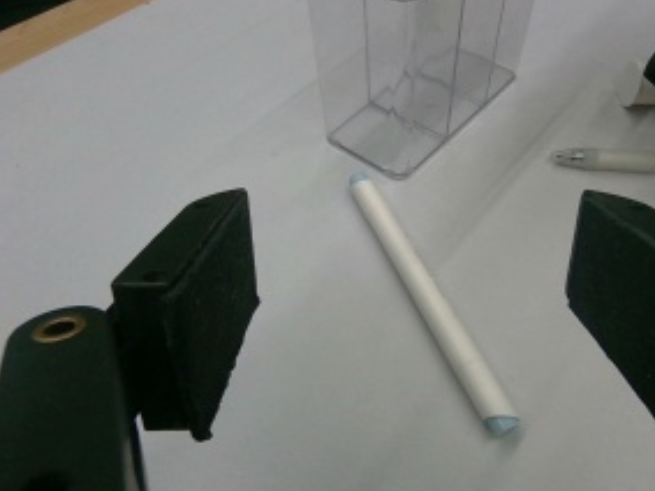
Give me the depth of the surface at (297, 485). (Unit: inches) About 7 inches from the camera.
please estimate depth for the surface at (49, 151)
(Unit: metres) It's roughly 0.32 metres from the lens.
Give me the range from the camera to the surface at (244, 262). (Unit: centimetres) Its depth is about 10 centimetres.
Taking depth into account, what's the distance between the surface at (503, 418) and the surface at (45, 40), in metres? Somewhere around 0.45 metres.
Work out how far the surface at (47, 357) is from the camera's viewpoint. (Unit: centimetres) The surface at (47, 357) sits about 7 centimetres away.
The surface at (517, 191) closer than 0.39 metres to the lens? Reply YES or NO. YES
